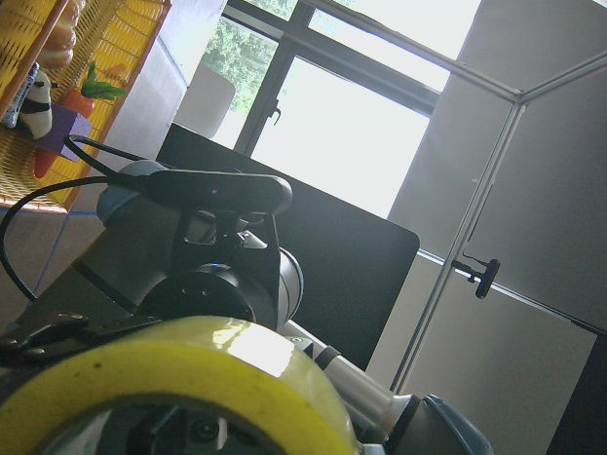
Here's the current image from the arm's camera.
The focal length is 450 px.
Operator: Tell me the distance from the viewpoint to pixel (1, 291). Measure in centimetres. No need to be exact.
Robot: 76 centimetres.
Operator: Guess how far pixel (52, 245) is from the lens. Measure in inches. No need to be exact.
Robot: Roughly 35 inches.
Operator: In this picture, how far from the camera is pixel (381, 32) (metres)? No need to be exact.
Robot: Maybe 1.33 metres.
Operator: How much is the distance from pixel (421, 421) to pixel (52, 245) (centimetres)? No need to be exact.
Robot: Straight line: 74 centimetres.
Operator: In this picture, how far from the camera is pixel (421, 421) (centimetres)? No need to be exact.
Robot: Somewhere near 66 centimetres.
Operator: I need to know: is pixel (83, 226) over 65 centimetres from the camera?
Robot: yes
